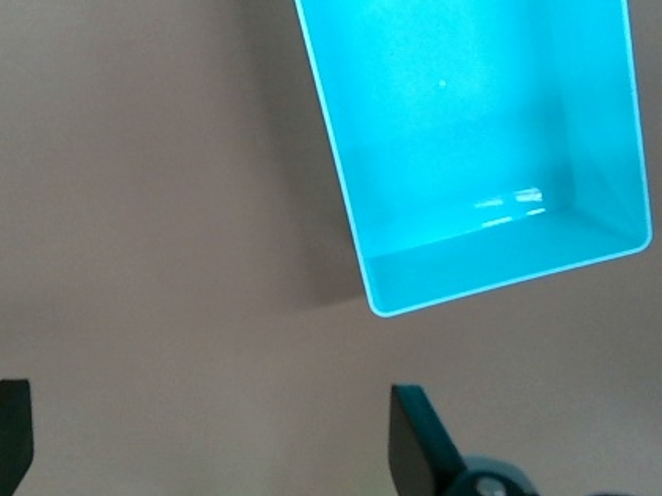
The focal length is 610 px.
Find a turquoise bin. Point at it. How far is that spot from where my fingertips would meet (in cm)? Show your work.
Where the fingertips would meet: at (216, 397), depth ~ 16.4 cm
Turquoise bin: at (462, 2), depth ~ 55.0 cm
Ahead = object depth - fingertip depth = 55.0 - 16.4 = 38.6 cm
Right of the fingertips ~ 19.6 cm
Down from the fingertips ~ -21.6 cm
Distance = sqrt(ahead**2 + right**2 + down**2) = sqrt(38.6**2 + 19.6**2 + (-21.6)**2) = 48.4 cm
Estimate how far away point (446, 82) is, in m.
0.567
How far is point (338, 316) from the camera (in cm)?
62.4
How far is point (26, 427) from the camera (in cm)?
14.6
